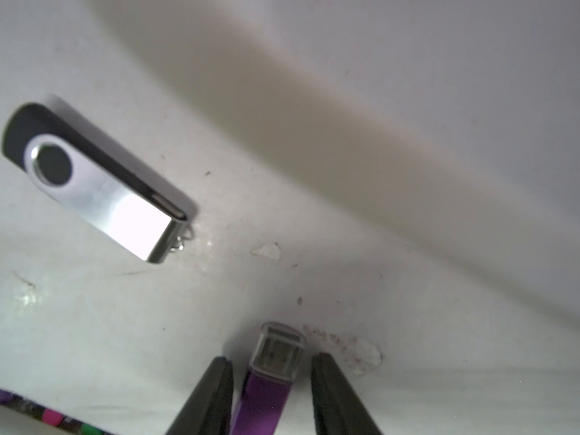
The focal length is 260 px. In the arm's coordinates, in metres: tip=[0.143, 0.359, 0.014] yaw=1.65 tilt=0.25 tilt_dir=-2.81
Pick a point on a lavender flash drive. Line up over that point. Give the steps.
Lavender flash drive: pixel (278, 353)
Where the gripper would land: (272, 370)
Offset right in the picture ≈ 0.003 m
Offset up in the picture ≈ 0.008 m
Picture right, in the arm's axes = (cos(yaw), sin(yaw)) = (cos(1.65), sin(1.65)) = (-0.079, 0.997)
Picture up, in the arm's axes = (-sin(yaw), cos(yaw)) = (-0.997, -0.079)
Move = offset right * picture right + offset up * picture up = 0.003 * (-0.079, 0.997) + 0.008 * (-0.997, -0.079) = (-0.008, 0.002) m
Target = tip + move = (0.143, 0.359) + (-0.008, 0.002) = (0.135, 0.361) m
Distance to move = sqrt((-0.008)^2 + 0.002^2) = 0.008 m
Lined up before moving (within 0.02 m)? 0.008 < 0.02, so yes
